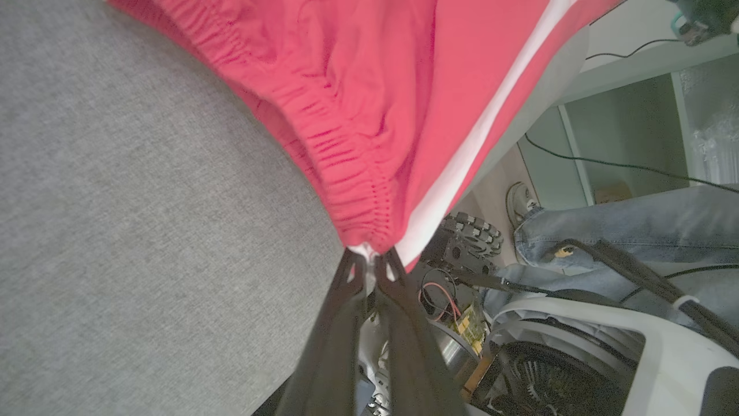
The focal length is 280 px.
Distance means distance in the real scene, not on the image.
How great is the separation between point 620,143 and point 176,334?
3.815 feet

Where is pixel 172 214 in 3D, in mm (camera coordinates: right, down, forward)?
(-98, -3, 139)

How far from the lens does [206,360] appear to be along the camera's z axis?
0.155 meters

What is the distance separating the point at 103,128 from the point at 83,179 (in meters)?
0.024

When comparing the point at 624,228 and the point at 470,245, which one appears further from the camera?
the point at 624,228

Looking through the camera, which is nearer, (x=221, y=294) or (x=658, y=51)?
(x=221, y=294)

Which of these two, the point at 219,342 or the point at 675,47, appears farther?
the point at 675,47

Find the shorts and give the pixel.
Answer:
(358, 144)

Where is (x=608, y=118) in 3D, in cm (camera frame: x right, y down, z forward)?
(73.1, -31.0, 83.1)

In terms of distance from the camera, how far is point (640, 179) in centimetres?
85.5

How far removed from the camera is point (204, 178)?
0.478ft

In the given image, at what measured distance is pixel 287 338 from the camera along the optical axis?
0.185m

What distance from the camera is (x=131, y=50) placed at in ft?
0.411

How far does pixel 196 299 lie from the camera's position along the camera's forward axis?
0.148 m

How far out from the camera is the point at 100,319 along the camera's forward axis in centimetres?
12.5

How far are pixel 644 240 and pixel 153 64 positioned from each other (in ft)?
2.855

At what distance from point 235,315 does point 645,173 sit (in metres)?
1.173

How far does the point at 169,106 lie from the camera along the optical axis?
0.443 feet
